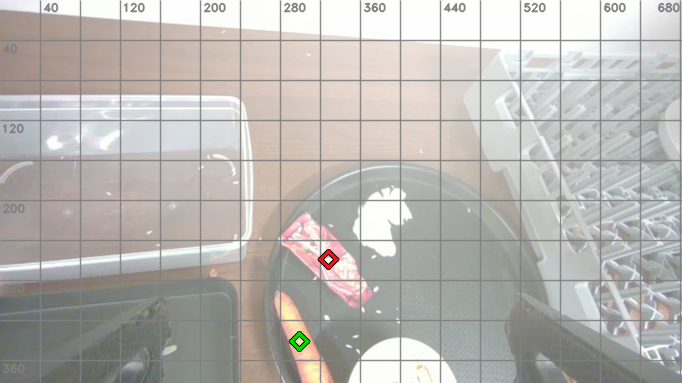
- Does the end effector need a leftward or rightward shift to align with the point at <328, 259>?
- left
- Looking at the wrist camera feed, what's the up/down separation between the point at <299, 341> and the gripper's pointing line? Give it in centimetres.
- 23.5 cm down
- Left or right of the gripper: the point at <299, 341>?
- left
